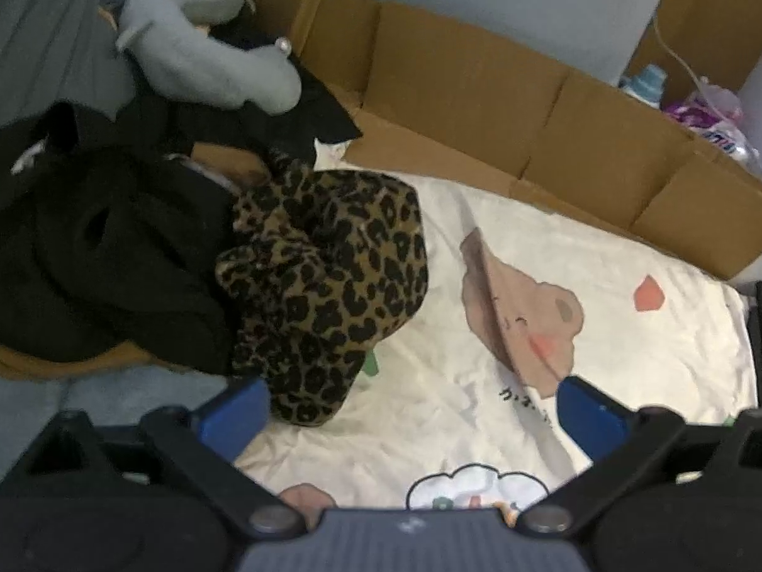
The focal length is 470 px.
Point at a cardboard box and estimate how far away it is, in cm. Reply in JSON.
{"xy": [445, 99], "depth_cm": 69.2}
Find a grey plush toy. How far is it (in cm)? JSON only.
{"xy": [169, 2], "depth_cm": 44.7}
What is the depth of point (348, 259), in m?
0.37
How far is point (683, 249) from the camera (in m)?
0.68
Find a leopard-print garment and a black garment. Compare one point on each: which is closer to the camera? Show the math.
Leopard-print garment: pixel (323, 274), depth: about 35.8 cm
Black garment: pixel (85, 252), depth: about 30.3 cm
Compare the depths: 30.3 < 35.8
Answer: black garment
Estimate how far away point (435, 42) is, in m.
0.63
